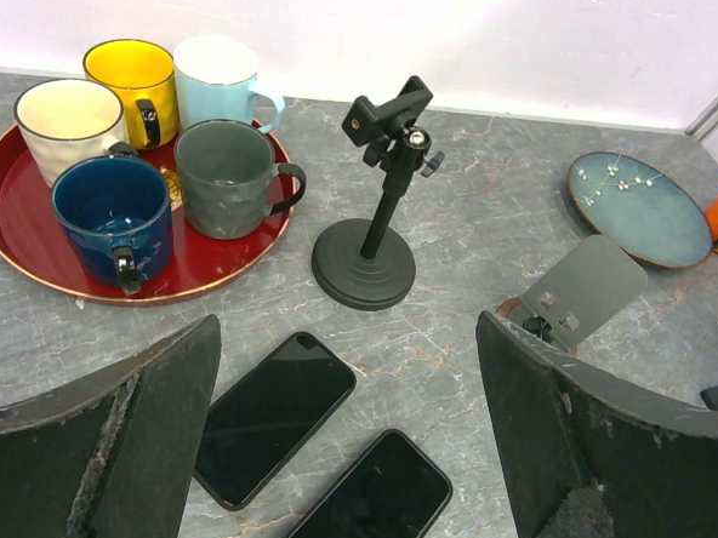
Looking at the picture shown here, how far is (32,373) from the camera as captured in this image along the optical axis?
0.373m

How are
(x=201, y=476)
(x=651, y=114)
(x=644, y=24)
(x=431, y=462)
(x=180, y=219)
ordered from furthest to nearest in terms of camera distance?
(x=651, y=114) > (x=644, y=24) > (x=180, y=219) > (x=431, y=462) > (x=201, y=476)

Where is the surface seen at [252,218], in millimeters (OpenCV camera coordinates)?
(-106, -50, 474)

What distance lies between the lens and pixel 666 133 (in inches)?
33.09

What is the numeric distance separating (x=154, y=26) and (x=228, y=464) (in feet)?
1.721

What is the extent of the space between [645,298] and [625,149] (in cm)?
31.1

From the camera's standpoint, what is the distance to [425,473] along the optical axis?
389mm

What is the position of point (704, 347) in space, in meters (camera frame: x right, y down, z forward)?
(0.407, 0.092, 0.559)

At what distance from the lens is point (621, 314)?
21.95 inches

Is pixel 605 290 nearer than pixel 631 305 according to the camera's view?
Yes

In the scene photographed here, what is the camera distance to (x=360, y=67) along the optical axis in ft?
2.204

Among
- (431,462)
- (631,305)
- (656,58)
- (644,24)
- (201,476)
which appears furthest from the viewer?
(656,58)

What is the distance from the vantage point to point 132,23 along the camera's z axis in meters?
0.572

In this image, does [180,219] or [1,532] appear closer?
[1,532]

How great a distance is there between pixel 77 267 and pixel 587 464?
0.460m

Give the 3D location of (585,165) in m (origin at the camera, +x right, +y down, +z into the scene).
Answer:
(0.326, -0.150, 0.684)

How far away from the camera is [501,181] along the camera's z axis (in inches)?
25.70

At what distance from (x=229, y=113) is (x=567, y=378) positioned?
1.529 ft

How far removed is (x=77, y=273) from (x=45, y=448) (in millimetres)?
421

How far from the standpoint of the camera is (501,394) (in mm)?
124

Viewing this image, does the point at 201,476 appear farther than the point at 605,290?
No

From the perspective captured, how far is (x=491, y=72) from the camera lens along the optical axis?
716 mm

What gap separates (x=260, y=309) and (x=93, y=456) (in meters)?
0.381
